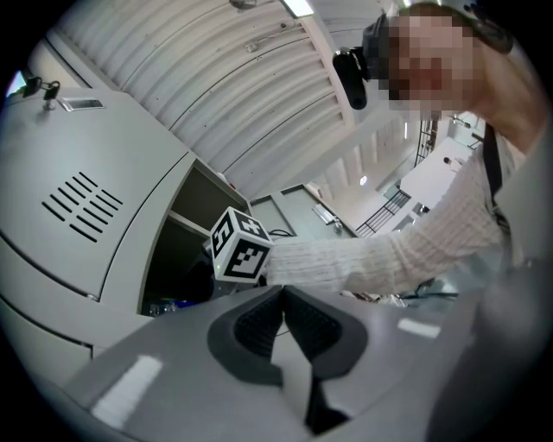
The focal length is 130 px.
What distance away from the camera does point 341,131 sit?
1463mm

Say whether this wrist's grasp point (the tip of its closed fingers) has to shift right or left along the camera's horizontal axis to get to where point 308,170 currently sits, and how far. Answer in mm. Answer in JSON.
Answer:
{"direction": "right", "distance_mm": 363}

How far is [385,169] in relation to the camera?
11.208ft

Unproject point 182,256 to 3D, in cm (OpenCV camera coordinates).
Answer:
(-24.3, 9.1, 27.9)

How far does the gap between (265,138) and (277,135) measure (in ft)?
0.49

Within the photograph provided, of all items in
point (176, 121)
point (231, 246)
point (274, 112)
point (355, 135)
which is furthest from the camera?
point (355, 135)

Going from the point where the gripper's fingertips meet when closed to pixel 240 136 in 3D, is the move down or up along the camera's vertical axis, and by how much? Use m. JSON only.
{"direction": "up", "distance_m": 0.952}

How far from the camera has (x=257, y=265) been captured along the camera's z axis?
172 millimetres

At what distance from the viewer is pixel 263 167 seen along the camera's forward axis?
153.4 centimetres

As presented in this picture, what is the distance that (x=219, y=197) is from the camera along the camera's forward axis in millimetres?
456

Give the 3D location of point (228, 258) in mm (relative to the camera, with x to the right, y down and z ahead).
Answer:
(-59, 44, 143)

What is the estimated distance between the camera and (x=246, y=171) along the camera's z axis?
4.891 feet

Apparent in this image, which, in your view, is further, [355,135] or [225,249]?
[355,135]

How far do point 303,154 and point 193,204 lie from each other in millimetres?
1596

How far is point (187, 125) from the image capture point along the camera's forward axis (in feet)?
3.06

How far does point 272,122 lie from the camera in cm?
121.8

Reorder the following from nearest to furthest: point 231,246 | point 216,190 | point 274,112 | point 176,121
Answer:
point 231,246 → point 216,190 → point 176,121 → point 274,112

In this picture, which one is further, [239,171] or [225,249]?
[239,171]

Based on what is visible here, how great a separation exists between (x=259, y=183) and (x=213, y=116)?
0.93m

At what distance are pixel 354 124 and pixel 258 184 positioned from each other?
161.3 cm

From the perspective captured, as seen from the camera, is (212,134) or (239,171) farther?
(239,171)

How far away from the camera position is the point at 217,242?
6.71 inches

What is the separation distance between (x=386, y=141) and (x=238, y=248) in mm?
4374

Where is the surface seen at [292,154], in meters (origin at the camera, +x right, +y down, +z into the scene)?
(0.174, -0.860, 1.552)

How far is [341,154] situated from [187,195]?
180.8 cm

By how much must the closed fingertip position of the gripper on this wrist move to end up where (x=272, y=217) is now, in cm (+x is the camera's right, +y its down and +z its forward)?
(-3.0, -6.4, 34.9)

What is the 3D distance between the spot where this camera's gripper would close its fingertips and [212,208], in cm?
45.4
